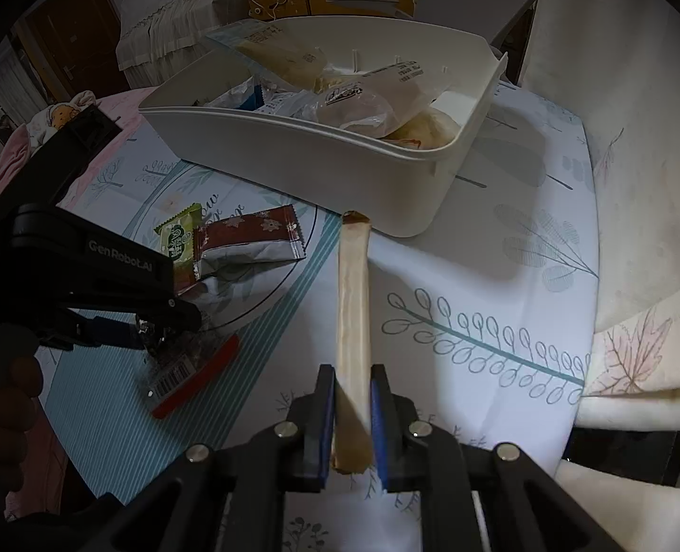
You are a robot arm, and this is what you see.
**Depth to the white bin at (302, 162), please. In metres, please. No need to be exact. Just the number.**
0.17

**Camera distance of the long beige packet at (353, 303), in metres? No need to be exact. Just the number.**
0.12

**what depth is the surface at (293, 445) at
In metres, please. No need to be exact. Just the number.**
0.07

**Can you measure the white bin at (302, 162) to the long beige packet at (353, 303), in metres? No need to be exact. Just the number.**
0.10

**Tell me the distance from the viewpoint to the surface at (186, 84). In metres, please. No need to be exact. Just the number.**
0.25

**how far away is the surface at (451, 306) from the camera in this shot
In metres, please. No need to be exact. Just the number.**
0.18

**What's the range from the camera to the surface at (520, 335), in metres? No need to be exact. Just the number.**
0.16

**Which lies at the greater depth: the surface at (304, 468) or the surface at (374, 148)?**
surface at (374, 148)

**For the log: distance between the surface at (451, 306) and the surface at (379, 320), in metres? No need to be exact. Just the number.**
0.05

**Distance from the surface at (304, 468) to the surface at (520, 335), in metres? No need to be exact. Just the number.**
0.16

